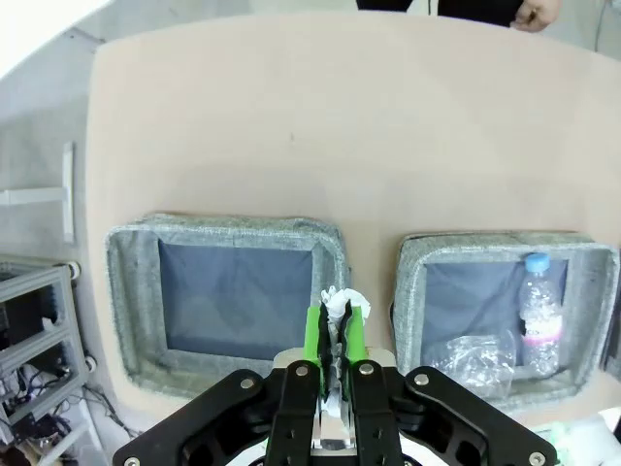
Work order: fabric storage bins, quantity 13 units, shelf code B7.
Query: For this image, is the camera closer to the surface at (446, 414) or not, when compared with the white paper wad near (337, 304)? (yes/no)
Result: Yes
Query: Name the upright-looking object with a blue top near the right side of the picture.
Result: It is a clear plastic bottle with a blue cap.
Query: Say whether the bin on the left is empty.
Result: Yes, it is empty.
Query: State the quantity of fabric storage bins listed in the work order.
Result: The work order lists 13 units of fabric storage bins.
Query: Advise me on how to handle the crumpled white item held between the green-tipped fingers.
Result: Grip it gently and keep it steady so that it doesn't tear or slip out.
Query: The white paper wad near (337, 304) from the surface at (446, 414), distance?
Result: 0.07 m
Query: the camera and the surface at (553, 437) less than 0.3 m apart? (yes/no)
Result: No
